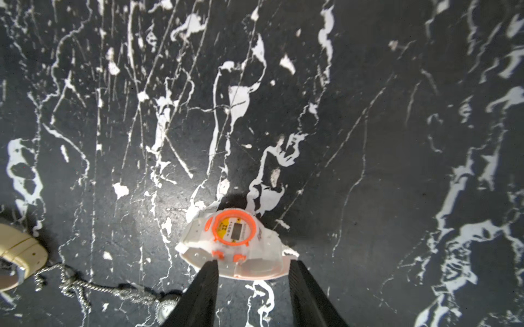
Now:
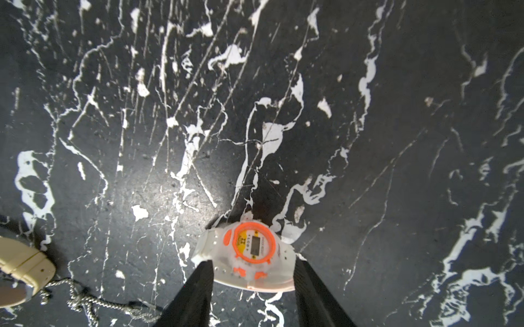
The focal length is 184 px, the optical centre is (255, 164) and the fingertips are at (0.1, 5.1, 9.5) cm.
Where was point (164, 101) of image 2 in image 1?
[134, 76]
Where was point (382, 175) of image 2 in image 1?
[356, 128]
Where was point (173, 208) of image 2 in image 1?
[151, 182]
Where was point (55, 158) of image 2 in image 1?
[40, 143]
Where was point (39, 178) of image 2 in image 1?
[27, 164]
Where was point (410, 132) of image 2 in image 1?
[378, 79]
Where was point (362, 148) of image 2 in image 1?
[330, 101]
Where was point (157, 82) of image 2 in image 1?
[126, 59]
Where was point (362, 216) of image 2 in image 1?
[341, 174]
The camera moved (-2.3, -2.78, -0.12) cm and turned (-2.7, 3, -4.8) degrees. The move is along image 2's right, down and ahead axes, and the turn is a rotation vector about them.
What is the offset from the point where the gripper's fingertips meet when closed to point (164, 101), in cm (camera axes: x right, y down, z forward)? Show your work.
In image 1: (134, 76)
Lens distortion: small
Without the rotation = (134, 76) rotated by (2.7, -3, 4.8) degrees = (125, 51)
Shift in y = 51 - 101 = -50 px
Pixels from centre = 51 - 164 = -113 px
Depth = (focal length * move down - pixels from centre * move ahead) / shift = (184 * (-2.78) - (-113) * (-0.12)) / (-50) = (-511.52 - 13.56) / (-50) = -525.08 / (-50) = 10.5 cm
Right of the camera ~ -5.2 cm
Down from the camera ~ -3.4 cm
From the fingertips = (right, down, depth) - fingertips = (-5.2, -3.4, 10.5) - (0.1, 5.1, 9.5) = (-5.3, -8.5, 1.0) cm
Would closing now pinch that exact spot? no
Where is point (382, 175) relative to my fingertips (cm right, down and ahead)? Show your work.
In image 1: (356, 128)
Lens distortion: small
Without the rotation = (356, 128) rotated by (2.7, -3, 4.8) degrees = (348, 128)
Shift in y = 128 - 175 = -47 px
Pixels from centre = 128 - 164 = -36 px
Depth = (focal length * move down - pixels from centre * move ahead) / shift = (184 * (-2.78) - (-36) * (-0.12)) / (-47) = (-511.52 - 4.32) / (-47) = -515.84 / (-47) = 11.0 cm
Right of the camera = (x - centre x) * depth / focal length = (382 - 255) * 11.0 / 184 = 7.6 cm
Down from the camera = (y - centre y) * depth / focal length = (175 - 164) * 11.0 / 184 = 0.7 cm
From the fingertips = (right, down, depth) - fingertips = (7.6, 0.7, 11.0) - (0.1, 5.1, 9.5) = (7.5, -4.4, 1.5) cm
Would closing now pinch that exact spot? no
